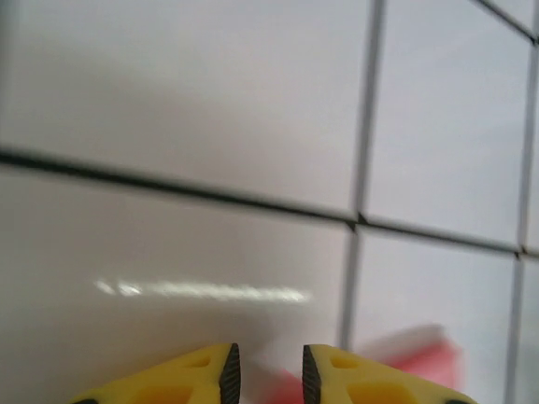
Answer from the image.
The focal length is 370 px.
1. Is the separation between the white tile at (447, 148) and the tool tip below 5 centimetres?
no
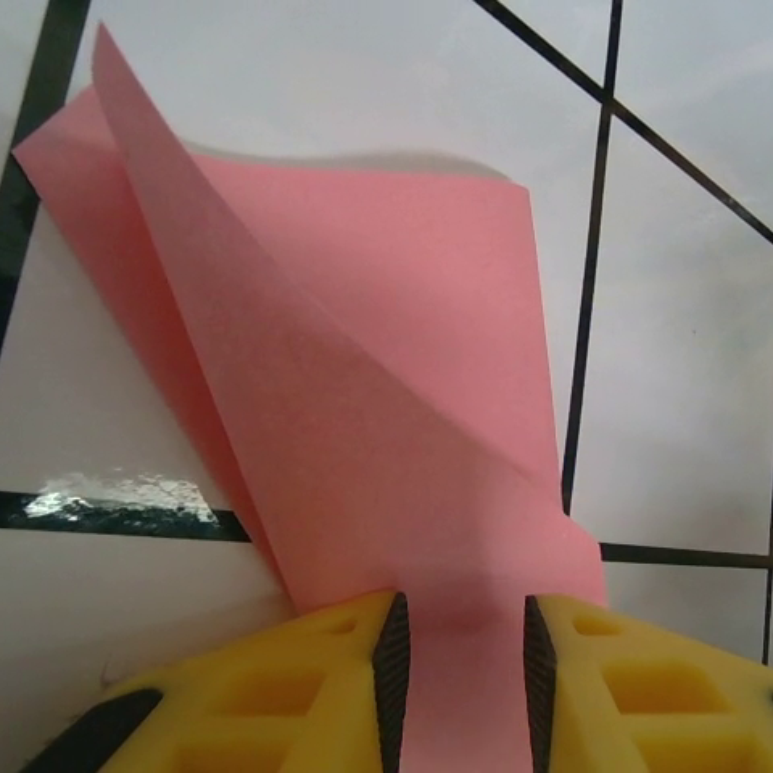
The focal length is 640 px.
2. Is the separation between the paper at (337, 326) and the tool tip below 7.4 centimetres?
yes
